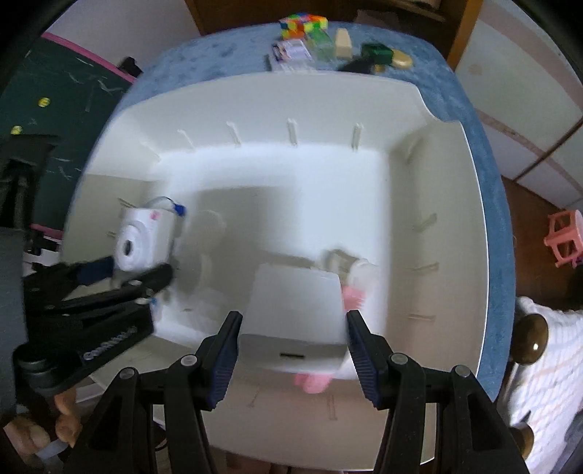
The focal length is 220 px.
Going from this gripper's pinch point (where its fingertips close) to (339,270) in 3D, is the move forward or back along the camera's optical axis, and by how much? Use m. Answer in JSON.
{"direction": "forward", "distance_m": 0.040}

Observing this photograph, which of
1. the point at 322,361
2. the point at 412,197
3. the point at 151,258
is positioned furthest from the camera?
the point at 412,197

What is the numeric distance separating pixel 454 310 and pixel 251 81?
20.8cm

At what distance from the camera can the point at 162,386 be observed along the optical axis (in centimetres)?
6.1

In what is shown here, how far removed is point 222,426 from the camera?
0.336ft

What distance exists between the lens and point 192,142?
0.668ft

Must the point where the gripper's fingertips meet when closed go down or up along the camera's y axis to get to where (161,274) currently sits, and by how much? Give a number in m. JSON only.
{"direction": "up", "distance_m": 0.025}

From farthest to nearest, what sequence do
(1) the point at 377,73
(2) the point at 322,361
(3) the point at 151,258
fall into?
1. (1) the point at 377,73
2. (3) the point at 151,258
3. (2) the point at 322,361

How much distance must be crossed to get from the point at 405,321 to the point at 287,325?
11.4 centimetres

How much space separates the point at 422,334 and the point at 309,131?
0.632 feet

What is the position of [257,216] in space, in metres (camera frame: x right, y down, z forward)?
(-0.033, -0.036, 0.192)

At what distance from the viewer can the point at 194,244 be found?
0.634 feet

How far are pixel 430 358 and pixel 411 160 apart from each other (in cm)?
16.8

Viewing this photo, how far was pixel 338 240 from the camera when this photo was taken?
0.181m

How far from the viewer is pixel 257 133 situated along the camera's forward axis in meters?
0.191

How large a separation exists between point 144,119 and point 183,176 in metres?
0.081

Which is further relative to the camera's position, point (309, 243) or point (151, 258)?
point (309, 243)

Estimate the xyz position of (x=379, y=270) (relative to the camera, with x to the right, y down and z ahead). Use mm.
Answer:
(67, 10, 173)

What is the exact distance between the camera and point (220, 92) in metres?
0.138

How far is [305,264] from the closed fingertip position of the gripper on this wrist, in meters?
0.060

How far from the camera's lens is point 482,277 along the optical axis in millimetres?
86

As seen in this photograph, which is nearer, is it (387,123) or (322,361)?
(322,361)

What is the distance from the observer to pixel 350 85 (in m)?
0.122

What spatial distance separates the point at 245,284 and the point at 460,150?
0.623 feet

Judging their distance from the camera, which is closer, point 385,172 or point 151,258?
point 151,258

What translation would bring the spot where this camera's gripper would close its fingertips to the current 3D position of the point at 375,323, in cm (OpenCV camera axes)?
(6.2, 1.6, 3.6)

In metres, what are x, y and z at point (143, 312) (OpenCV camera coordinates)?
(-0.076, 0.027, 0.092)
